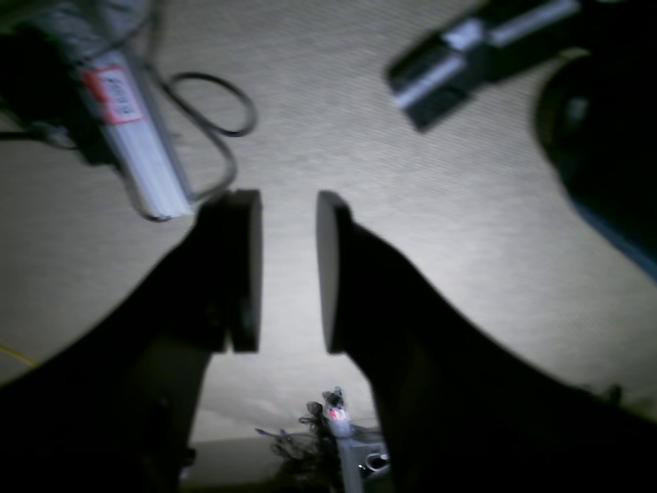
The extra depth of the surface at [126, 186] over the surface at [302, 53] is 14.5 cm.
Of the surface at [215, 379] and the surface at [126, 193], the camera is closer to the surface at [126, 193].
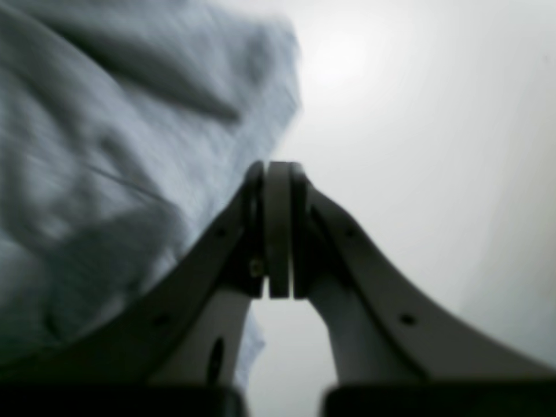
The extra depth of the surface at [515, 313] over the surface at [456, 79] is 9.7 cm.
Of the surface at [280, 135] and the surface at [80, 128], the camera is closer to the surface at [80, 128].
